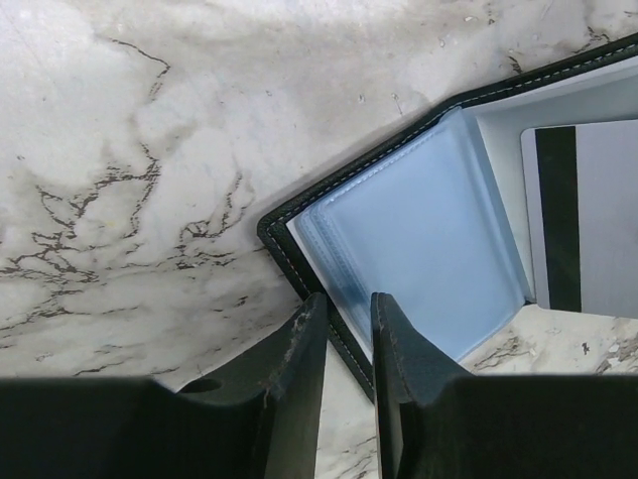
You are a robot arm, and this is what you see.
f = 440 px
To grasp the greyish credit card at column 613, row 173, the jaws have to slide right.
Along the gripper's pointing direction, the greyish credit card at column 613, row 173 lies ahead of the fingertips by 3 centimetres.
